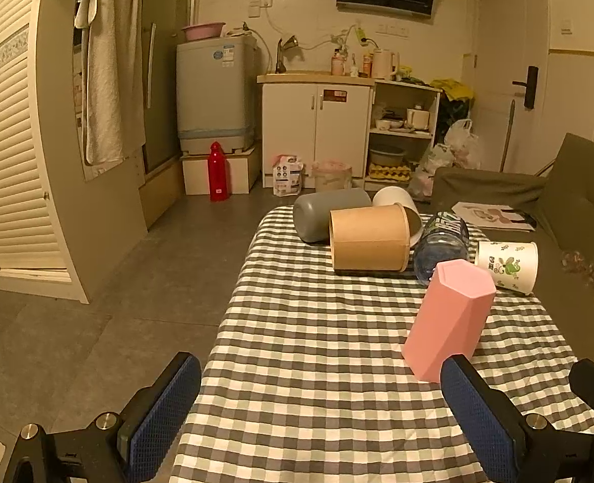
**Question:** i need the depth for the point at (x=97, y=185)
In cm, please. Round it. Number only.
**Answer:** 112

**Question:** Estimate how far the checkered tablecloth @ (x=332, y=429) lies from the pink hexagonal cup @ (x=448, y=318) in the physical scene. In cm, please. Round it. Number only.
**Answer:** 12

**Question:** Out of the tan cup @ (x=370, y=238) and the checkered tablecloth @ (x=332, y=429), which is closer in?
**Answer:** checkered tablecloth

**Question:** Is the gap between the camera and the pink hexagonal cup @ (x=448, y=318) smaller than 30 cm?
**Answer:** Yes.

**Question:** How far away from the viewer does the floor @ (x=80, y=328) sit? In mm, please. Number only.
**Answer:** 927

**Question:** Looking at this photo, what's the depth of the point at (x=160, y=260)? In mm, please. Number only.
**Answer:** 1351

